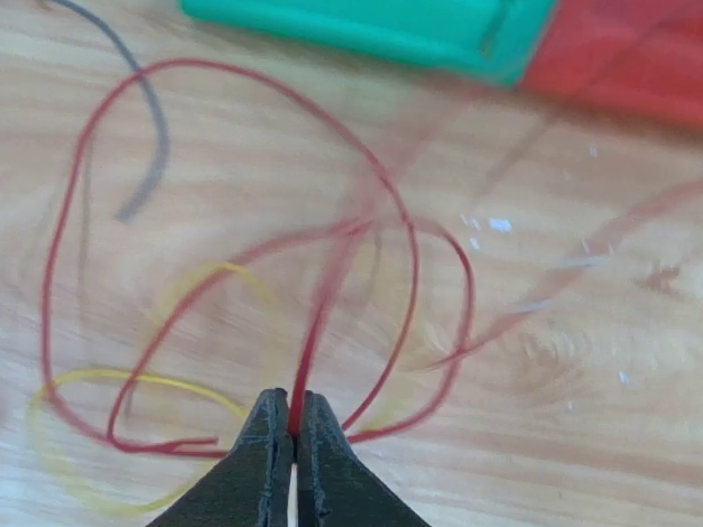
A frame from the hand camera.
> What depth does the camera see the spot at (582, 184) at? Measure in metres. Format: JSON
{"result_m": 0.305}
> What depth does the camera see the spot at (637, 338) at? Measure in metres. Format: JSON
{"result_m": 0.301}
> What depth does the camera see the spot at (377, 524) at? Measure in metres. Format: JSON
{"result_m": 0.080}
> What depth does the camera see the spot at (25, 459) at? Measure in metres. Format: JSON
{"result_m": 0.225}
> What depth does the camera see the spot at (638, 67) at? Measure in metres. Format: JSON
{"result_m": 0.274}
